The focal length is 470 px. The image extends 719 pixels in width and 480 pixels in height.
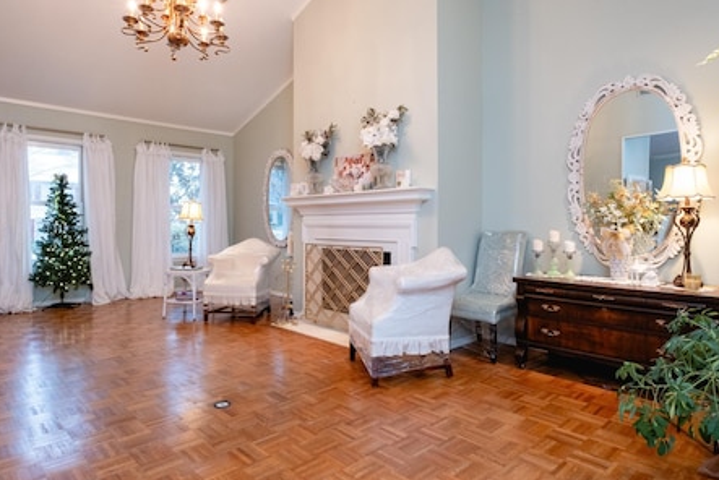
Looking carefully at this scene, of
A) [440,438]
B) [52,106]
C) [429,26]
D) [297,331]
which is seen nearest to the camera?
[440,438]

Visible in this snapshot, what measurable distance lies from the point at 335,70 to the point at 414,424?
3.71 metres

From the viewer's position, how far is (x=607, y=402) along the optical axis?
3.16 meters

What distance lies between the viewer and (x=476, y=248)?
14.9 feet

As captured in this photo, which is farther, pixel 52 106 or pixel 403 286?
pixel 52 106

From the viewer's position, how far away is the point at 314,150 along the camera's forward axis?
507 cm

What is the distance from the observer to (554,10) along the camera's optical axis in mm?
4222

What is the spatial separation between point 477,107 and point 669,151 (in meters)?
1.63

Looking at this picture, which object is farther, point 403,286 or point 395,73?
point 395,73

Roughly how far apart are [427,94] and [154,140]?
4.89 metres

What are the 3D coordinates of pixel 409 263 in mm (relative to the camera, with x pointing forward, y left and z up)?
(3947, -410, -187)

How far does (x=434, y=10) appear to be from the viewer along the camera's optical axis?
13.5ft

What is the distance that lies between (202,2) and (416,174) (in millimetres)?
2233

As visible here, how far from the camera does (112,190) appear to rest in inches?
266

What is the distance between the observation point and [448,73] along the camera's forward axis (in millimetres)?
4208

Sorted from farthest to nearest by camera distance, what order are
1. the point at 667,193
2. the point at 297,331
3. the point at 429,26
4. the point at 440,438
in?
1. the point at 297,331
2. the point at 429,26
3. the point at 667,193
4. the point at 440,438

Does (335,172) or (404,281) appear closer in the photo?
(404,281)

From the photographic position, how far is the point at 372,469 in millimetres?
2298

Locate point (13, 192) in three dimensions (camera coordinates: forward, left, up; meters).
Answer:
(5.87, 4.41, 0.62)

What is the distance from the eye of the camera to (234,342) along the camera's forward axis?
14.8 ft

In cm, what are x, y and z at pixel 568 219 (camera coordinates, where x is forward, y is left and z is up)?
(418, -181, 19)

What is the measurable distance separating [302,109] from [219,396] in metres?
3.47

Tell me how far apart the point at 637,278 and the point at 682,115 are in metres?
1.27
